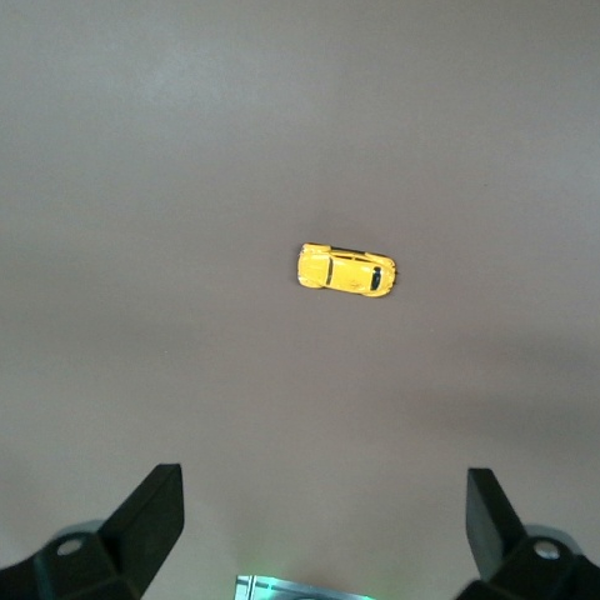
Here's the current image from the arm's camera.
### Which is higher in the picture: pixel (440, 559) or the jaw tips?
the jaw tips

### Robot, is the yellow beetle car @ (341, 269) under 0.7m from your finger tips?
yes

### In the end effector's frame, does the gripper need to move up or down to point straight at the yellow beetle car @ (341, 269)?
up

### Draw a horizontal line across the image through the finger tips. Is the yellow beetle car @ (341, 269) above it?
yes

